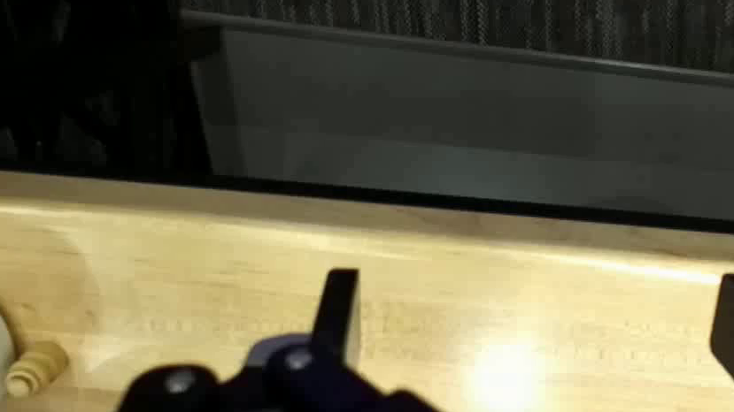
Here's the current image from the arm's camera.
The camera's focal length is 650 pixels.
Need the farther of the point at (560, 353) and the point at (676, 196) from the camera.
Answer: The point at (676, 196), I'd say.
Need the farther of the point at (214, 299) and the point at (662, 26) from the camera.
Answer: The point at (662, 26), I'd say.
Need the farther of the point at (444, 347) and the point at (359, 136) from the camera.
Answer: The point at (359, 136), I'd say.
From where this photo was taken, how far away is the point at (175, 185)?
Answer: About 28.6 centimetres.
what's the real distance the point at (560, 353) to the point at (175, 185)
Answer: approx 17.7 centimetres
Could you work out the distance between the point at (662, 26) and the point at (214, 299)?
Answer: Estimated: 112.2 centimetres.
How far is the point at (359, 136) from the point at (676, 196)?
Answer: 63.9 centimetres
